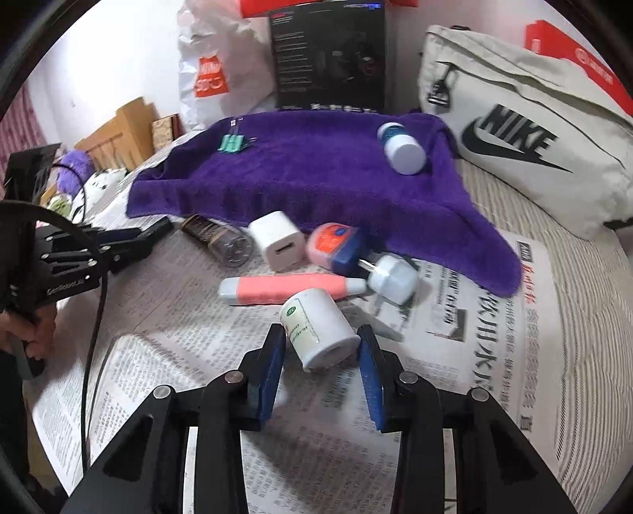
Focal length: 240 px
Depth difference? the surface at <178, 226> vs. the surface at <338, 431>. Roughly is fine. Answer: roughly 4 in
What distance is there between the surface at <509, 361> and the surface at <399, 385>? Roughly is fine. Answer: roughly 4 in
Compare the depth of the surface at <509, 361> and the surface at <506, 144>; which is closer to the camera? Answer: the surface at <509, 361>
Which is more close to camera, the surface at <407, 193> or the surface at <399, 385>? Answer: the surface at <399, 385>
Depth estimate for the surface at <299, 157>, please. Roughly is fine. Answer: roughly 10 in
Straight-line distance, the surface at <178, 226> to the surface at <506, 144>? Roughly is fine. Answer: roughly 14 in
